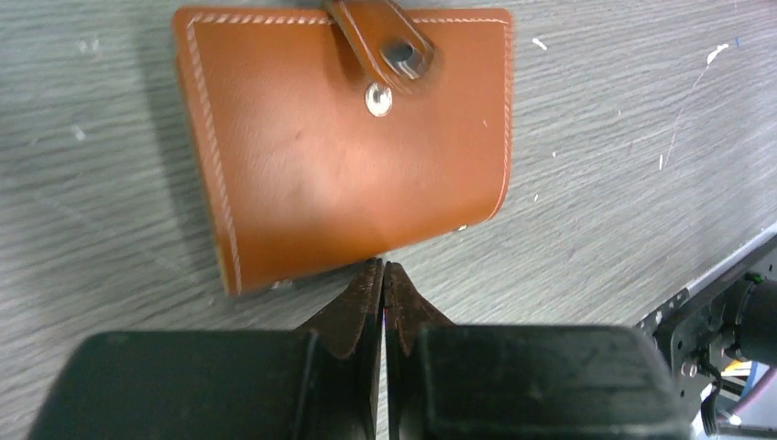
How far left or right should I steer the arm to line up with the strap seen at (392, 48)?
4 mm to the right
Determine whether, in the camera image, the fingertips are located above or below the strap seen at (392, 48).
below
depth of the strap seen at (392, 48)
109 mm
